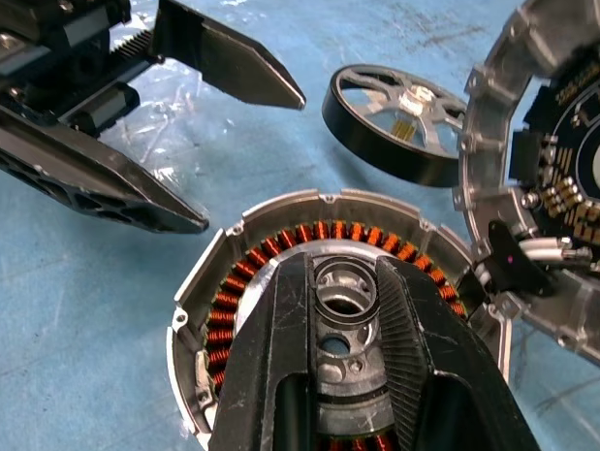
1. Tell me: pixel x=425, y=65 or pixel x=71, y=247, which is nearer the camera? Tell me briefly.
That's pixel x=71, y=247.
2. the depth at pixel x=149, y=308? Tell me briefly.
Looks like 0.145 m.
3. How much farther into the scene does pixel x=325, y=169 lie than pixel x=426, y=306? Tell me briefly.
Depth difference is 0.117 m.
